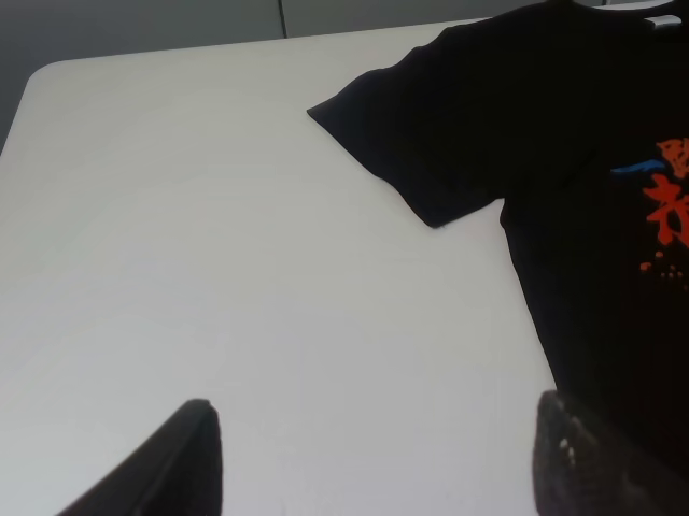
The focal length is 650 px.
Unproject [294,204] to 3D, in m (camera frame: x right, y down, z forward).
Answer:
(-0.037, -0.037, 0.493)

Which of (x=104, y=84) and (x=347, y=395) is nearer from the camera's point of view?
(x=347, y=395)

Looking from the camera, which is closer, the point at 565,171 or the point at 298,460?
the point at 298,460

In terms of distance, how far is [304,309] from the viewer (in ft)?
1.414

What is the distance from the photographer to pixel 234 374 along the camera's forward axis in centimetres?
40.1

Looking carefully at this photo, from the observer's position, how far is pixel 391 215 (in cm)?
48.1

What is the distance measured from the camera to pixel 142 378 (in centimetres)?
40.2

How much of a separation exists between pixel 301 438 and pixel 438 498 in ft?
0.268

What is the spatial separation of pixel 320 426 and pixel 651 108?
379 millimetres

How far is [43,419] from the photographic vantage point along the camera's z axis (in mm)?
388

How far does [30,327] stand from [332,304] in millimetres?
197

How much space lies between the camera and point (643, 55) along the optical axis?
23.01 inches

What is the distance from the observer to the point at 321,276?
1.468ft

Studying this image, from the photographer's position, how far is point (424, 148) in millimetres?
524

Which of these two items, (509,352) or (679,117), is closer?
(509,352)

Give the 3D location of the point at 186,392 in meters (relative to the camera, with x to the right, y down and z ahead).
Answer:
(-0.094, 0.083, 0.394)

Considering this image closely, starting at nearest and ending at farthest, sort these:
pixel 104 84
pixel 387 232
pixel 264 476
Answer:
pixel 264 476, pixel 387 232, pixel 104 84

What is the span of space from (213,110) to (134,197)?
11.5 cm

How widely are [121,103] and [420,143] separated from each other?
0.268 m

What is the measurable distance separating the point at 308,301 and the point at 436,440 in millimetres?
124

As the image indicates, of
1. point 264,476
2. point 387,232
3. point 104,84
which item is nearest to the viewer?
point 264,476

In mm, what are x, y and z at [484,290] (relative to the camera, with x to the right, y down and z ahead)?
(94, 24, 433)

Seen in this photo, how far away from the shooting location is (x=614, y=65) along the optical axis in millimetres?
577
